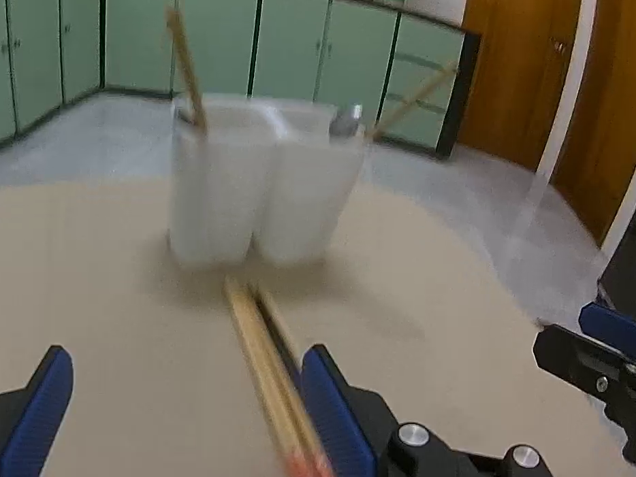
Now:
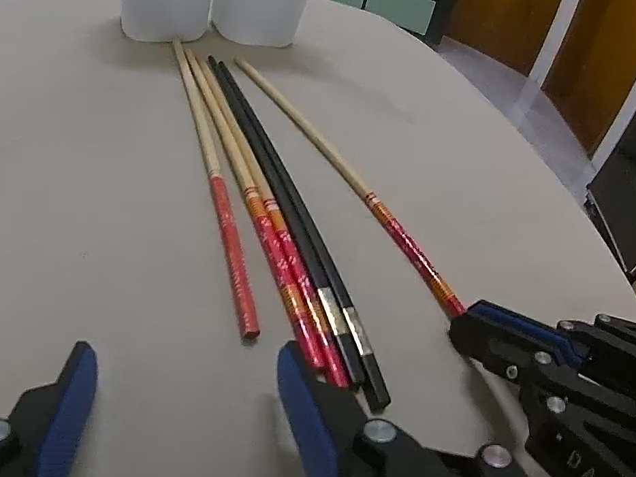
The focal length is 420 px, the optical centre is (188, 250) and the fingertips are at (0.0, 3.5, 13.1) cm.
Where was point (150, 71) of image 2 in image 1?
[203, 312]
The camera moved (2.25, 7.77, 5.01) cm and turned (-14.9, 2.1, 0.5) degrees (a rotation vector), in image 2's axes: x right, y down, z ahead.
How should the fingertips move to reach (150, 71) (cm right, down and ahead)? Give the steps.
Same point in image 1: (203, 312)
Lens distortion: too large to triangulate
Depth by eye ≈ 24.5 cm
Right of the camera ≈ -2.4 cm
Down from the camera ≈ -11.2 cm
Offset = (right, down, depth) − fingertips = (-2.4, -11.2, 24.5) − (0.0, 3.5, 13.1) = (-2.4, -14.7, 11.4) cm
Is that point where the fingertips would close? no
